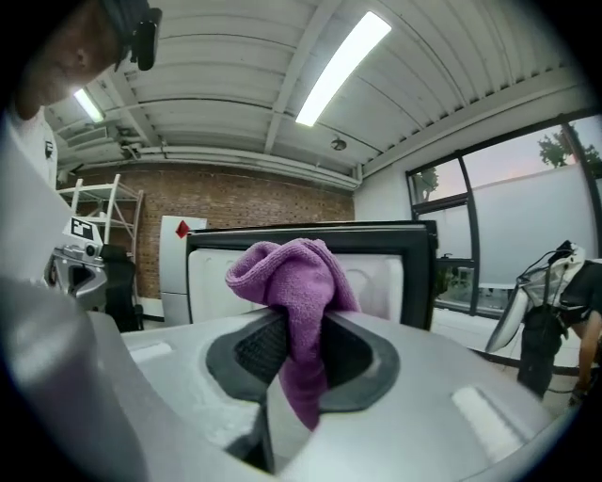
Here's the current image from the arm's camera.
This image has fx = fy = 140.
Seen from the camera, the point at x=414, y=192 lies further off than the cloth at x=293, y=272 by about 172 cm.
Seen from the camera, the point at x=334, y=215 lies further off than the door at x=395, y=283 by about 245 cm.
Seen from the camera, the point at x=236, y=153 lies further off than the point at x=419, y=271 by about 149 cm.
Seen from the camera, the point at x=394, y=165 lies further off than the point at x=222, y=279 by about 167 cm.
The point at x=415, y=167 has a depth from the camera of 173 cm.
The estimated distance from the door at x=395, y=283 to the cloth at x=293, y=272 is 9 cm.
